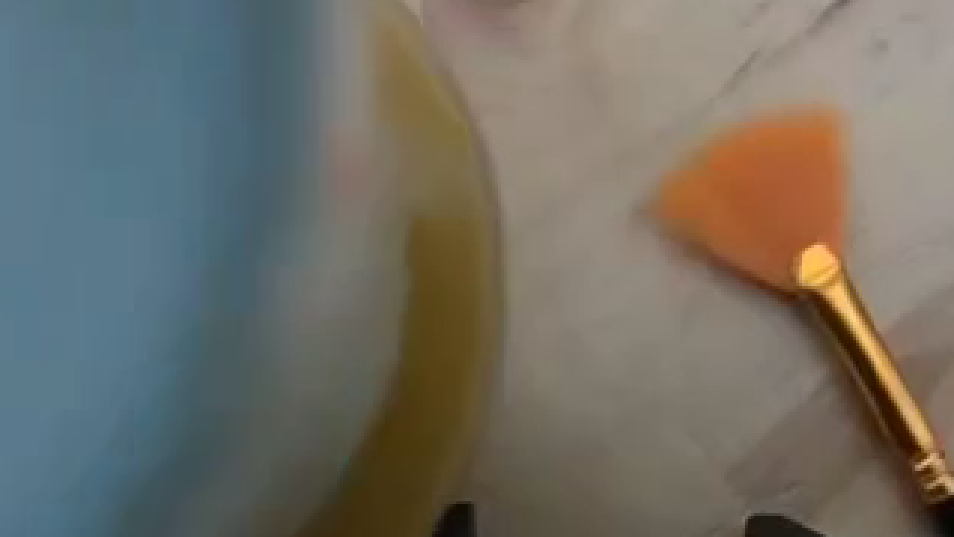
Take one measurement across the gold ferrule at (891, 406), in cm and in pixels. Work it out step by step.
Actual span ≈ 3.0 cm
Edges: (807, 253), (942, 499)
Span in pixels = sqrt((942 - 807)^2 + (499 - 253)^2) = 281 px
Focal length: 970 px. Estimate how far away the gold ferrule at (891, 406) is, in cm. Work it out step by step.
Depth = focal length * actual span / span in pixels = 970 * 3.0 / 281 = 10.4 cm
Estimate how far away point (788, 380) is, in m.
0.103
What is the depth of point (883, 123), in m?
0.104
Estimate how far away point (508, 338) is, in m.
0.101
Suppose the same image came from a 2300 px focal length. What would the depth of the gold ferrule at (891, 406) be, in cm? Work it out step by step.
Depth = focal length * actual span / span in pixels = 2300 * 3.0 / 281 = 24.6 cm
